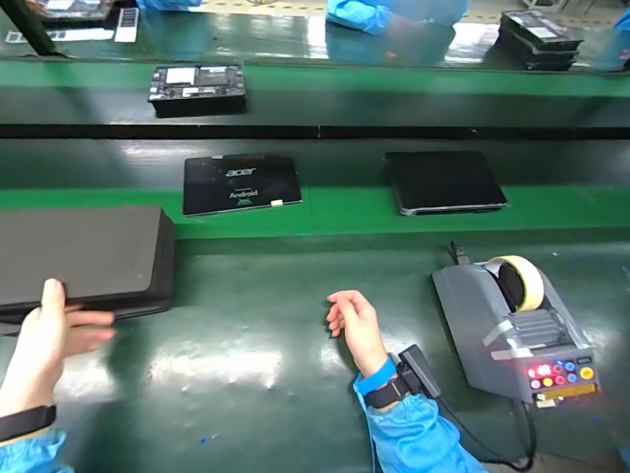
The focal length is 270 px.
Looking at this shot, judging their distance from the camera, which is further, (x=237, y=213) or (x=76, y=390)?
(x=237, y=213)

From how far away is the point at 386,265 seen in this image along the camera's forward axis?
1.792 ft

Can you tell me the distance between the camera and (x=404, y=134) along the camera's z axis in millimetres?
695

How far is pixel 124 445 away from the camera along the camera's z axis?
1.280ft

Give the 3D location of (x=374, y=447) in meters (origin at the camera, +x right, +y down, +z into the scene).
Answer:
(0.086, 0.302, 0.389)

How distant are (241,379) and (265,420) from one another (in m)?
0.070

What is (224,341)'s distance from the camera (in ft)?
1.507

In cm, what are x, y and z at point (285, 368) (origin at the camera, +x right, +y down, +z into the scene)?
(-4.9, 22.0, 45.1)

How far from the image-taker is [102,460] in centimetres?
38.1

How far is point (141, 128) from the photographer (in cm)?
65.7

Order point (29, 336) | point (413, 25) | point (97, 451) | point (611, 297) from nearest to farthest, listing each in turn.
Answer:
point (29, 336) → point (97, 451) → point (611, 297) → point (413, 25)

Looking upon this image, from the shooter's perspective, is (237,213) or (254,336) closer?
(254,336)

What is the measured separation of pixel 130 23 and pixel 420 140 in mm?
1091

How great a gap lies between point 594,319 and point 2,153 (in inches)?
70.87

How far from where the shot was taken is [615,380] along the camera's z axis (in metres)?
0.702

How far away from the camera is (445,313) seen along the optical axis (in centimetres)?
49.2

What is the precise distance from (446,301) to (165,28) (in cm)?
136.0

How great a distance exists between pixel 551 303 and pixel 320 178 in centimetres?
47.7

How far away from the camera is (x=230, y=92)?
751 millimetres

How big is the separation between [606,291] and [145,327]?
906 millimetres

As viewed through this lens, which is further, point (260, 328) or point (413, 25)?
point (413, 25)

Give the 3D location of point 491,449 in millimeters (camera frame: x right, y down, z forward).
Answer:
(282, 341, 436)

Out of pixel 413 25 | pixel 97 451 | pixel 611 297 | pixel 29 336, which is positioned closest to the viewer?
pixel 29 336
